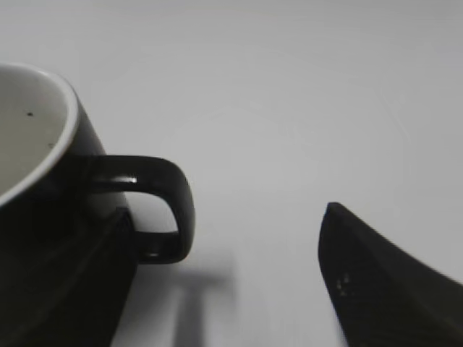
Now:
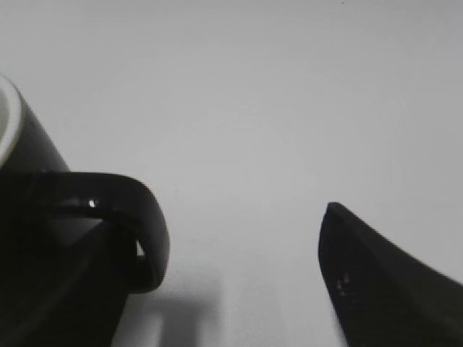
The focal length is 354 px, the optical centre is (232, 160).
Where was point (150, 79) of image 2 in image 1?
[166, 80]
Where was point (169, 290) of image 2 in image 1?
[190, 266]
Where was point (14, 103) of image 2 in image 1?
[70, 98]
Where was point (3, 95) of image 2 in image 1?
[60, 91]
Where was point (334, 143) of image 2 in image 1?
[337, 139]
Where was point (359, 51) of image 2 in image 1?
[361, 55]
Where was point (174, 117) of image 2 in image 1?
[190, 115]
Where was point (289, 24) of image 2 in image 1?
[294, 29]
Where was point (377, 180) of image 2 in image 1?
[376, 172]
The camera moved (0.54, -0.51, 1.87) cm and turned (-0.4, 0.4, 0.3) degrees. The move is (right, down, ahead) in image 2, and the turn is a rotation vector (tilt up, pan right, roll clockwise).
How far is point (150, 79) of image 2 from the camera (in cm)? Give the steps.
Match in image 1: (166, 80)
Lens distortion: small
Corrected for the turn = (166, 80) rotated by (0.4, -0.4, -0.3) degrees = (163, 78)
Shift in x = 163 - 150 = 13 px
Pixels from centre = 163 - 232 = -69 px
Depth = (focal length * move right - pixels from centre * move ahead) / shift = (354 * 0.54 - (-69) * 1.87) / 13 = (191.16 - (-129.03)) / 13 = 320.19 / 13 = 24.6 cm
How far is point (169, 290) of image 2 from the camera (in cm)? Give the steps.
Match in image 1: (190, 266)
Lens distortion: small
Corrected for the turn = (190, 266) rotated by (0.4, -0.4, -0.3) degrees = (188, 264)
Shift in y = 264 - 290 = -26 px
Pixels from centre = 264 - 160 = 104 px
Depth = (focal length * move down - pixels from centre * move ahead) / shift = (354 * (-0.51) - 104 * 1.87) / (-26) = (-180.54 - 194.48) / (-26) = -375.02 / (-26) = 14.4 cm
